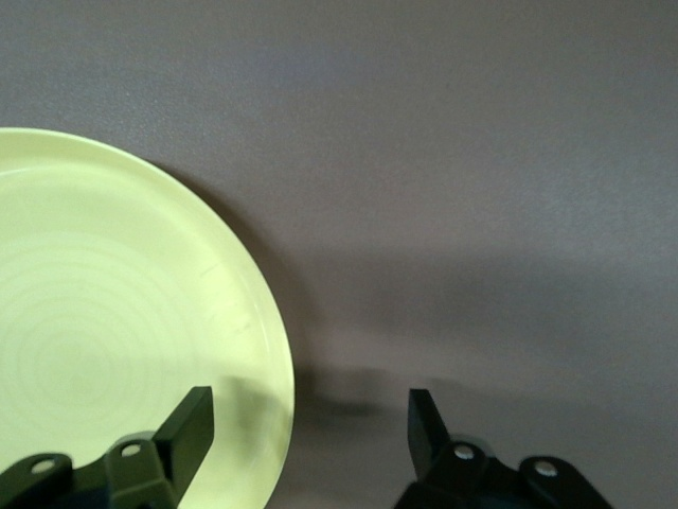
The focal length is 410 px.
shift to point the fingers at the yellow plate near (x=135, y=301): 0.070 m to the left and 0.042 m up
